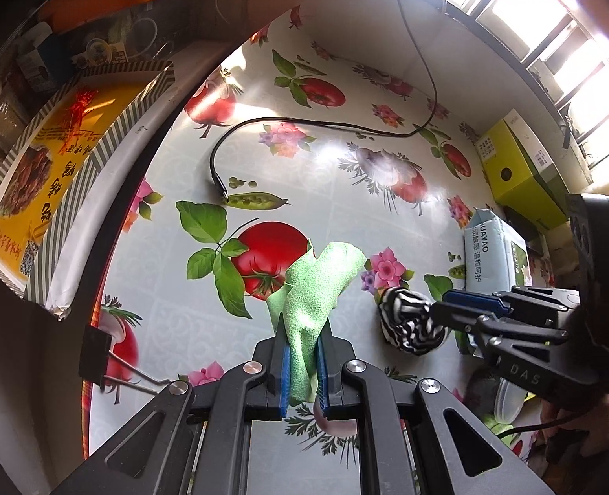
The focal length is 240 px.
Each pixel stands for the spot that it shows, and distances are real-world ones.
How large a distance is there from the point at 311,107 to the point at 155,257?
0.247 m

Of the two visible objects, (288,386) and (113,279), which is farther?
(113,279)

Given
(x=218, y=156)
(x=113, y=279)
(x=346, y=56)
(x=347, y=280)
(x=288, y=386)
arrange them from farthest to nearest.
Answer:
(x=346, y=56), (x=218, y=156), (x=113, y=279), (x=347, y=280), (x=288, y=386)

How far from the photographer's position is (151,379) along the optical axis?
0.455ft

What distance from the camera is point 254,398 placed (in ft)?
0.219

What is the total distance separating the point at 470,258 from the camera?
0.782 feet

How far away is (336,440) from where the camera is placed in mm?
156

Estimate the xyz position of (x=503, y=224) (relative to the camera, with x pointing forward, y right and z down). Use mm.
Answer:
(219, 242, -32)

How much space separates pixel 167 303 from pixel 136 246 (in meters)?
0.056

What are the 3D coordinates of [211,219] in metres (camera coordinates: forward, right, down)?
(0.192, -0.078, -0.024)

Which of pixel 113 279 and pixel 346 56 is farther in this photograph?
pixel 346 56

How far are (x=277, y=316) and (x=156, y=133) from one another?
0.261m

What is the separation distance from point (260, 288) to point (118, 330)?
127 mm

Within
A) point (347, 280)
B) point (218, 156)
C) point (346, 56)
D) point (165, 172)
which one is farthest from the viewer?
point (346, 56)

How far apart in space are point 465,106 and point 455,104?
0.078ft

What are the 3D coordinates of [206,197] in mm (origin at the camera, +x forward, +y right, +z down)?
(196, -85, -45)

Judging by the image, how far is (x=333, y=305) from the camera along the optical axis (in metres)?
0.107

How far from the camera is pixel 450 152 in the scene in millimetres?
332

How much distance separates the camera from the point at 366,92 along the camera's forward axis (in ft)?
1.057

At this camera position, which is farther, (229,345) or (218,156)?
(218,156)

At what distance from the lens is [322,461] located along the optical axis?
14.6 centimetres

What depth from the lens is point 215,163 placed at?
20.8cm

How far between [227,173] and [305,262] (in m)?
0.141
